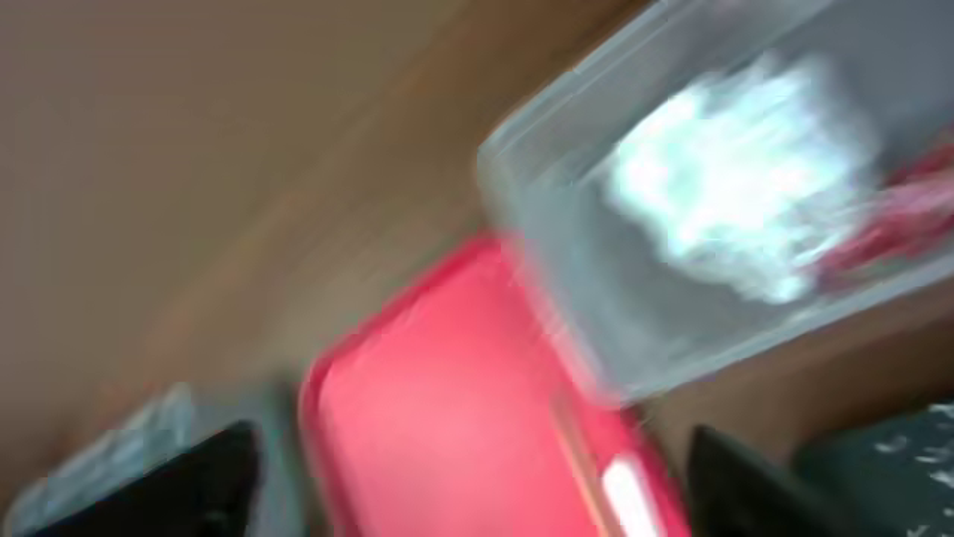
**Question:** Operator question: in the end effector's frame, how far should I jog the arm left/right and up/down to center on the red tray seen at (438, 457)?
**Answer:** Left: 31 mm, down: 260 mm

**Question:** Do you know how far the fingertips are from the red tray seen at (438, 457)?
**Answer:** Approx. 361 mm

